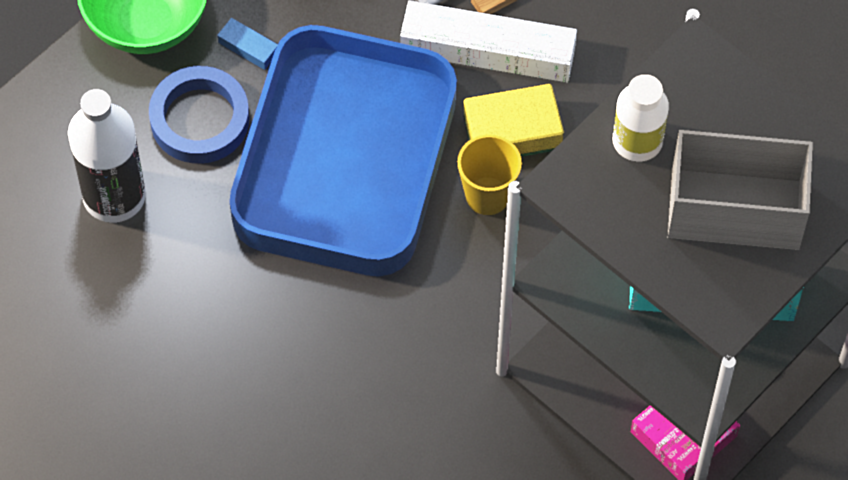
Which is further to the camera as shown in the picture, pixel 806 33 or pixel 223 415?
pixel 806 33

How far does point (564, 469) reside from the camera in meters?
2.938

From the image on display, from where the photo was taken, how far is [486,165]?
120.63 inches

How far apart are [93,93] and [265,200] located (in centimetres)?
25.9

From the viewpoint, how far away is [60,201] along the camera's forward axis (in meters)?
3.072

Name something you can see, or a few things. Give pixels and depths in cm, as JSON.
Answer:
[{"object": "box", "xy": [491, 41], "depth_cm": 311.5}]

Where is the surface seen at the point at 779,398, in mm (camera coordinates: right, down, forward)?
(366, 163, 2963)

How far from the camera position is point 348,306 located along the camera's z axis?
3018 millimetres

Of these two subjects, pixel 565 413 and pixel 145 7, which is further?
pixel 145 7

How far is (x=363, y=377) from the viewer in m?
2.982

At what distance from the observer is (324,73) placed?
10.298 feet

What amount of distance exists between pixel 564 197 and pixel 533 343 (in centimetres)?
40.9

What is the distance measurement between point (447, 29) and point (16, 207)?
0.502 meters

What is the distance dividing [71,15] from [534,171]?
5.430 feet

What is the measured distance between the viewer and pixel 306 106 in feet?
10.238

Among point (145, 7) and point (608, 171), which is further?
point (145, 7)

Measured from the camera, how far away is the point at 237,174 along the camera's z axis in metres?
3.040

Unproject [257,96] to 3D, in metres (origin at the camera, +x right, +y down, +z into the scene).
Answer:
(-0.181, -0.156, 3.129)
